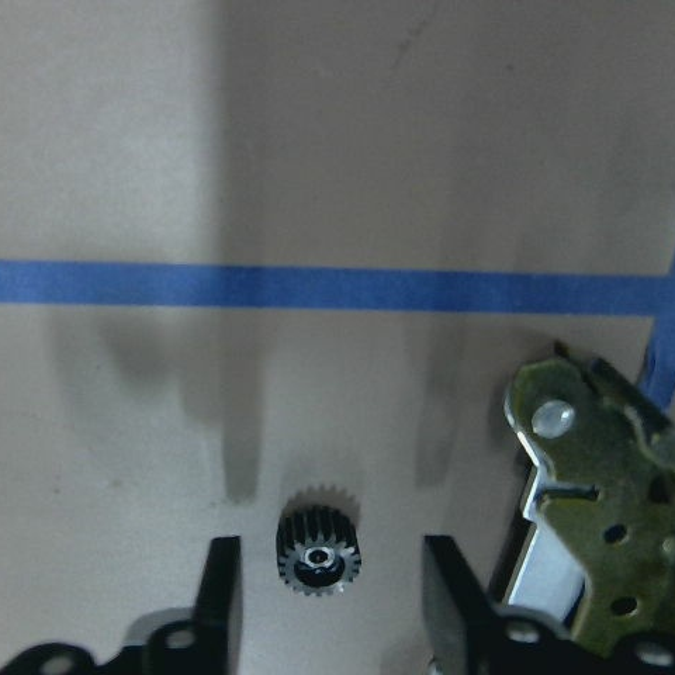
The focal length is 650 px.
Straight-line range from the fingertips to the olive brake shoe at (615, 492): 0.070 meters.
